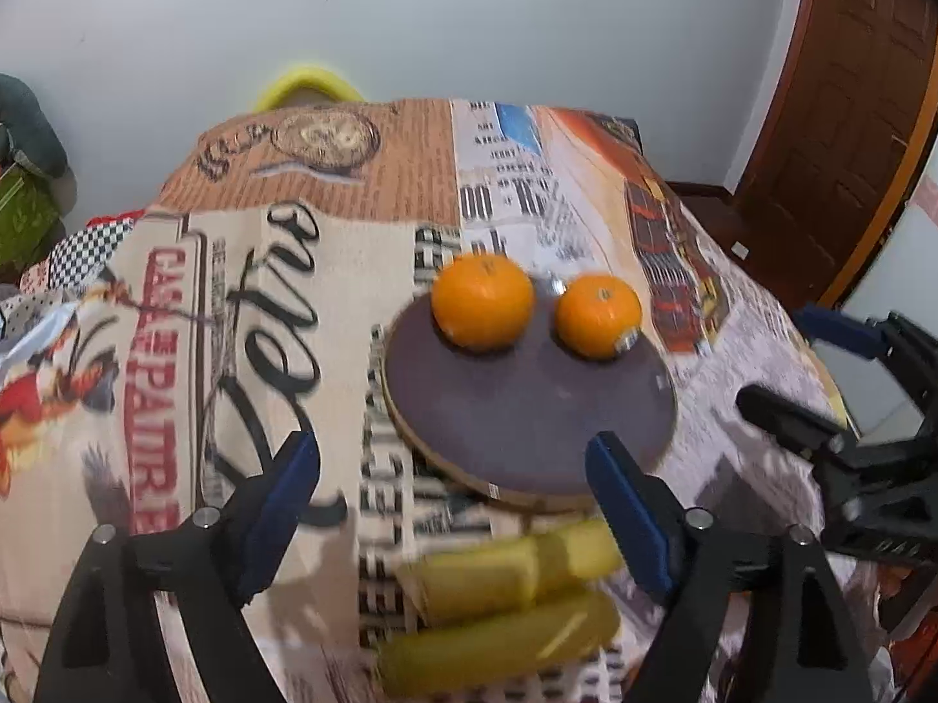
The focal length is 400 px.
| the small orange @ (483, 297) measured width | 6.7 cm. |
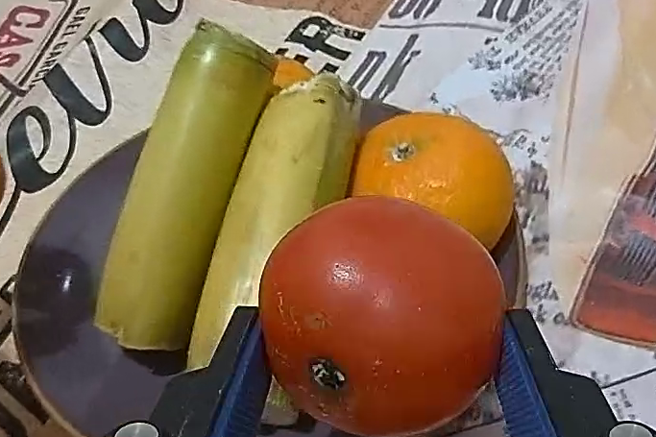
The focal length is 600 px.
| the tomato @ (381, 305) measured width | 4.5 cm. |
